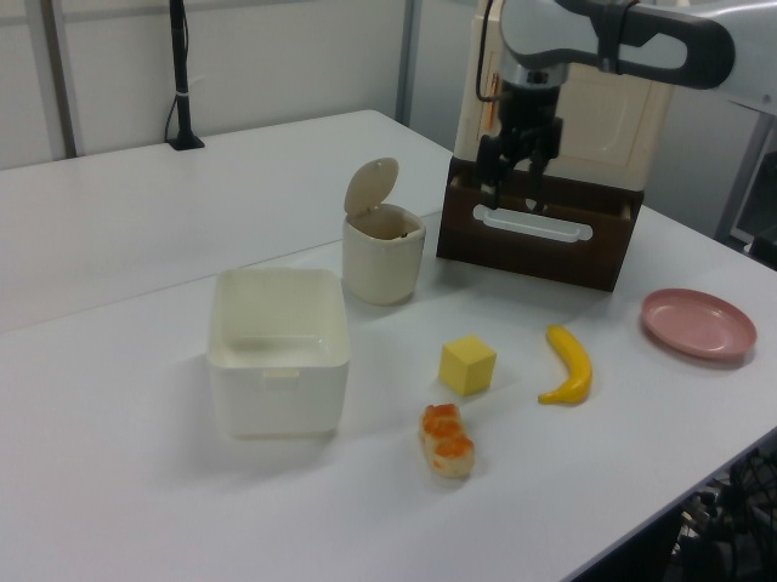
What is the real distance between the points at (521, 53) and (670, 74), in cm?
16.4
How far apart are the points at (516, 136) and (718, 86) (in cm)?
32.4
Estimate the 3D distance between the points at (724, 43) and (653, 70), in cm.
6.5
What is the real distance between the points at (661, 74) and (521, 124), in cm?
27.0
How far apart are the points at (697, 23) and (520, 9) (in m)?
0.180
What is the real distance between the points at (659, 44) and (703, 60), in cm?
4.2
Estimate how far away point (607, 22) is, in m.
0.696
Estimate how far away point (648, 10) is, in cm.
67.8
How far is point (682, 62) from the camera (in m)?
0.659
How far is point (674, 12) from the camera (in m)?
0.665
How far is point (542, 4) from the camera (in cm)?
73.5
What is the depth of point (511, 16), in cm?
76.1
